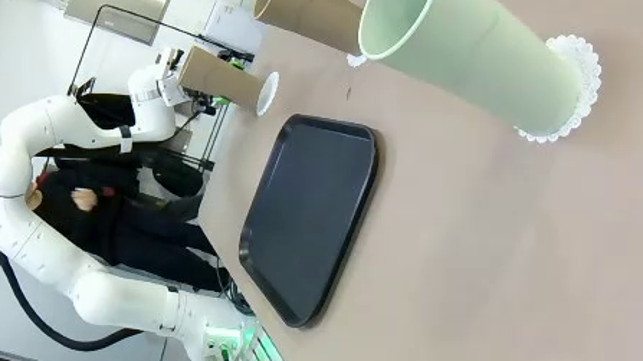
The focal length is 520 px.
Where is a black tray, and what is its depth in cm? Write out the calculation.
Pixel: (318, 179)
Endpoints: (271, 303), (340, 123)
Apparent size = √((340 - 271)² + (303 - 123)²) = 193 px
Physical size ≈ 26.3 cm
Distance = focal length · physical size / apparent size = 520 · 26.3 / 193 = 70.9 cm
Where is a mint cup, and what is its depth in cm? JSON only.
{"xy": [433, 25], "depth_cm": 27.6}
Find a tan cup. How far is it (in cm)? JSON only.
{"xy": [292, 3], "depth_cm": 61.3}
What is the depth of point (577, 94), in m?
0.333
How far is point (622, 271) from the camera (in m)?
0.274
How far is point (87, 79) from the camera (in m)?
3.996
